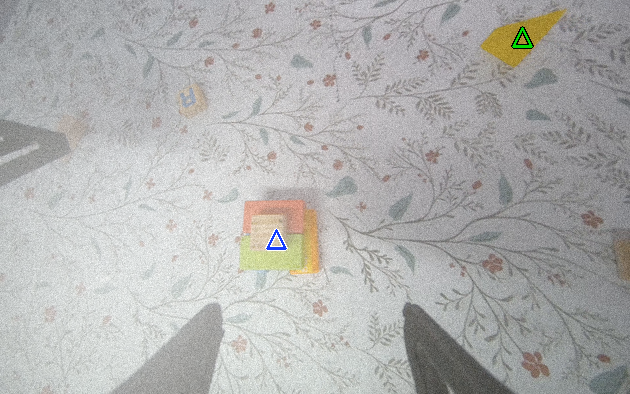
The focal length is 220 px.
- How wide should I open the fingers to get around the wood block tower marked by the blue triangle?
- 3.3 centimeters
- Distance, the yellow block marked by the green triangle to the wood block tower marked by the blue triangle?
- 29.2 centimeters
